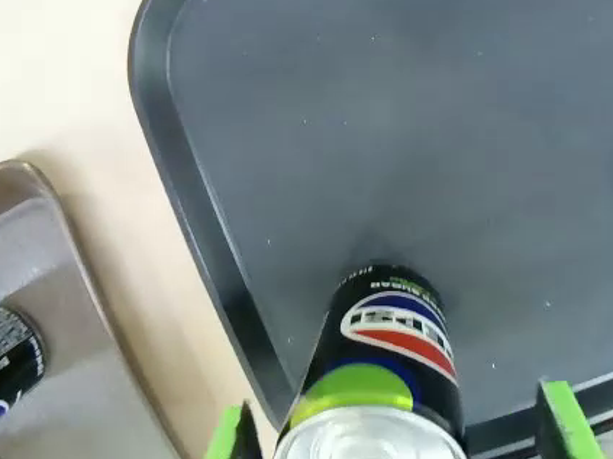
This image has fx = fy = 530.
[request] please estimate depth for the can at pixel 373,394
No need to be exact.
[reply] 12 cm
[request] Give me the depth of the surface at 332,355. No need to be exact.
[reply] 15 cm
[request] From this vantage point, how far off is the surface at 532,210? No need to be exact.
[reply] 21 cm
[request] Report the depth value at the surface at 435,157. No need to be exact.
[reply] 21 cm
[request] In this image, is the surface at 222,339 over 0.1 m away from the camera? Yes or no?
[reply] yes
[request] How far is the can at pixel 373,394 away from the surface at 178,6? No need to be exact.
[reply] 18 cm
